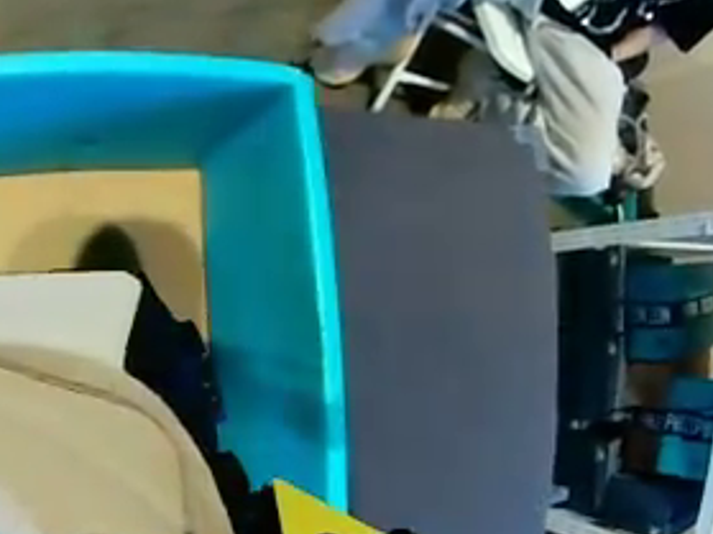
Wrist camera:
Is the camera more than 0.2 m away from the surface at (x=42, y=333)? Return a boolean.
false
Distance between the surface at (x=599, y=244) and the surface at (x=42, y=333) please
1.415 m
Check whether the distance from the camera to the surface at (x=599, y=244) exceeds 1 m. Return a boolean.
true
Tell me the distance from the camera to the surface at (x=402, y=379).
0.385 m
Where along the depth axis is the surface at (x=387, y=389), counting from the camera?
0.378 m
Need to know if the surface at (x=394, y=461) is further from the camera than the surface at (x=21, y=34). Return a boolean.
false
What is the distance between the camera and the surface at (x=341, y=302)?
0.363 m
